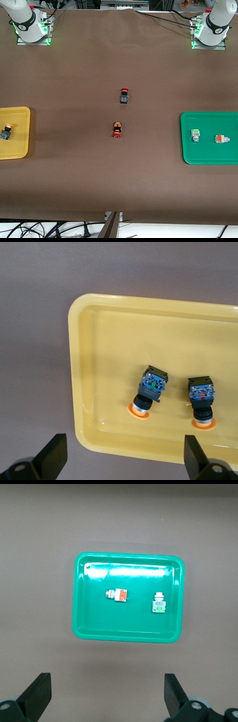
Please find the distance between the tray at [179, 303] and the gripper's fingertips. In cm, please. -> 17.2
